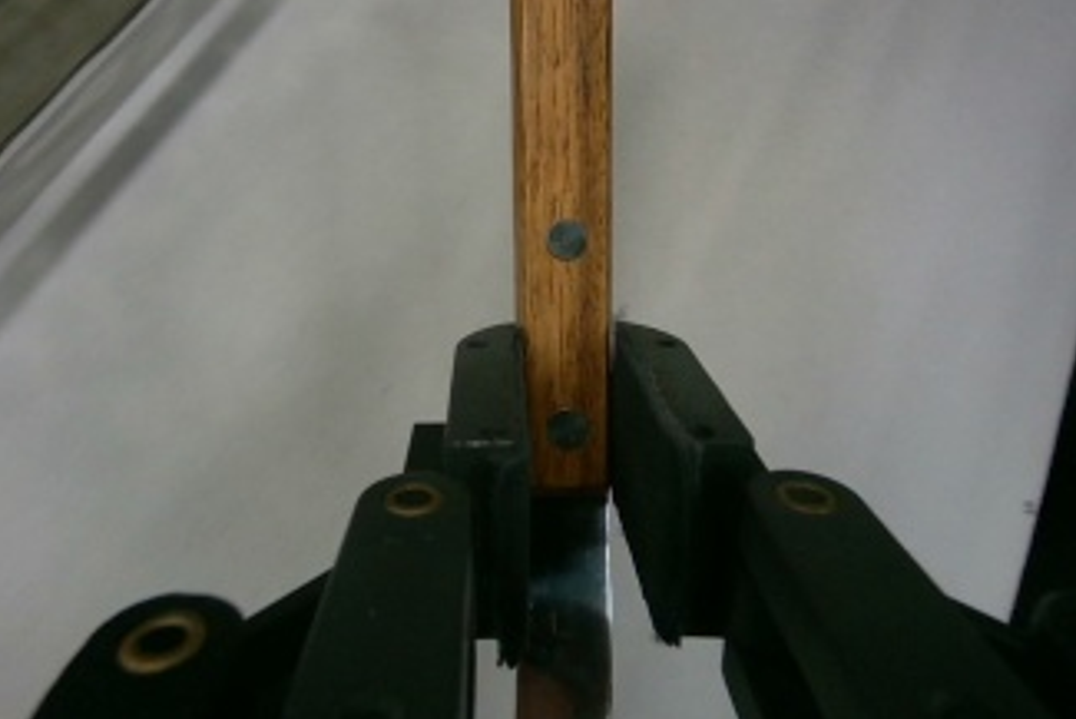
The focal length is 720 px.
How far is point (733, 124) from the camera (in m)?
0.19
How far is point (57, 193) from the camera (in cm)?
15.7
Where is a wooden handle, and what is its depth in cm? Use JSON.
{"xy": [561, 266], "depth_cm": 8.8}
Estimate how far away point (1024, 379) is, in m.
0.18
